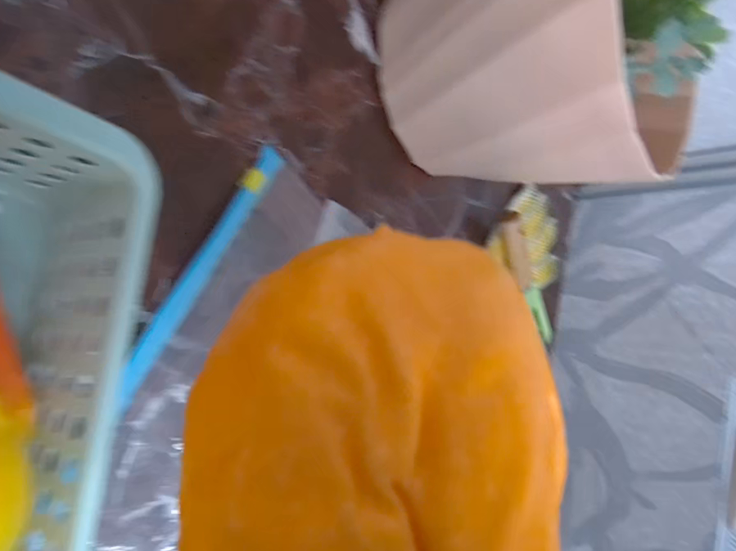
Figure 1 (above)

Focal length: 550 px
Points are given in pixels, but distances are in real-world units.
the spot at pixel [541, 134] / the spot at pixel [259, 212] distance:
18.8 centimeters.
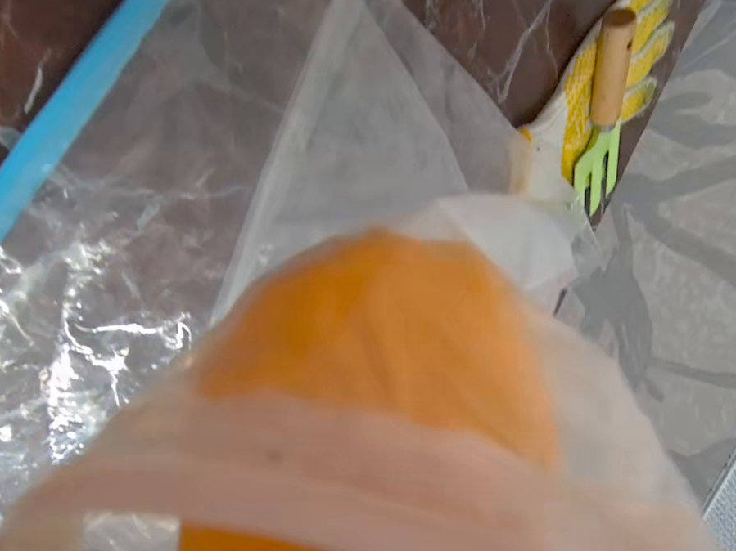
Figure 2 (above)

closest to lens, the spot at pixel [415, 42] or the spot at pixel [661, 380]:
The spot at pixel [415, 42].
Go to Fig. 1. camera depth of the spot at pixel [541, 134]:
37.0 centimeters.
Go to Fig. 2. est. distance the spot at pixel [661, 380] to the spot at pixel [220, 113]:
56.2 centimeters.
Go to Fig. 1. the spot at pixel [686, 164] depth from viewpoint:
73.5 centimeters.
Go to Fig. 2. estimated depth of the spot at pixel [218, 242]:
24.9 centimeters.
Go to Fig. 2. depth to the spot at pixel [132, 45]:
19.4 centimeters.
